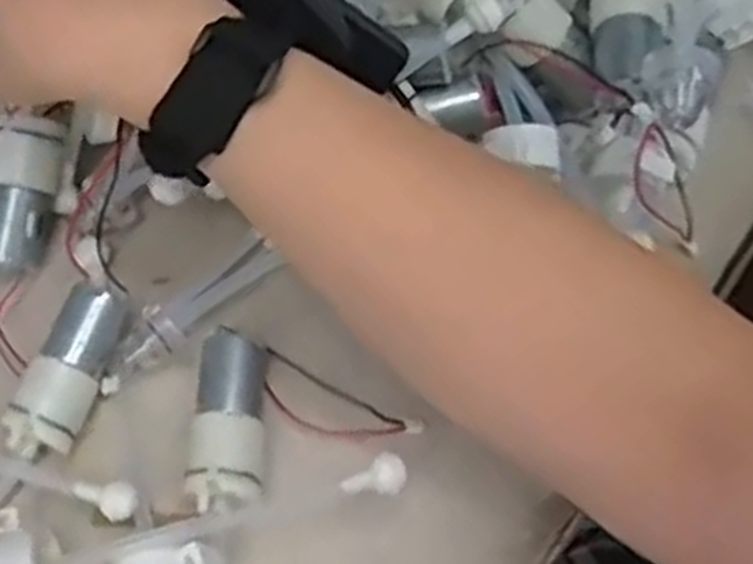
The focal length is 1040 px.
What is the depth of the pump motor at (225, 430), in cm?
36.8
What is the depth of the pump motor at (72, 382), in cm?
37.6
